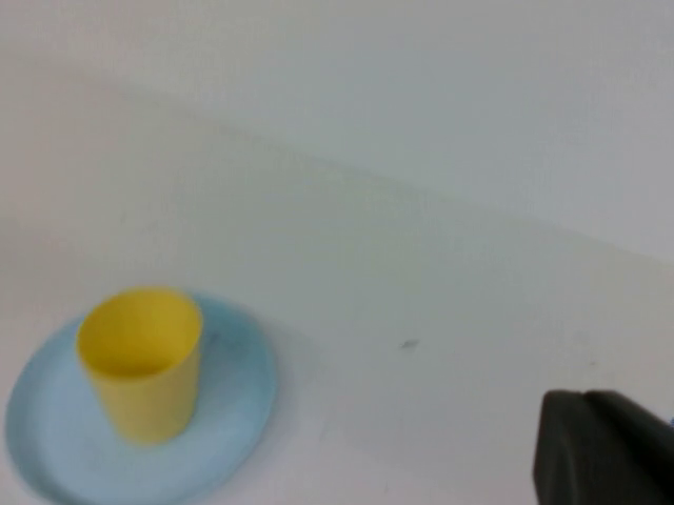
Need depth of the spot at pixel 239,224 from the camera. Report lengths in cm.
Answer: 60.0 cm
Camera-to-spot at pixel 200,452 range? Report lengths in cm.
Answer: 44.4 cm
What distance separates the spot at pixel 76,241 from the spot at pixel 288,287? Report lengths in cm.
Answer: 19.4 cm
Which has the larger distance to the camera, the spot at pixel 205,352 or the spot at pixel 119,235?
Answer: the spot at pixel 119,235
Which is closer to the camera if you compare the spot at pixel 288,287 and the spot at pixel 228,64?
Answer: the spot at pixel 288,287
Tell me how far into the scene the spot at pixel 76,241 sits, measured from the camera. Report lengths in cm.
Answer: 57.0 cm
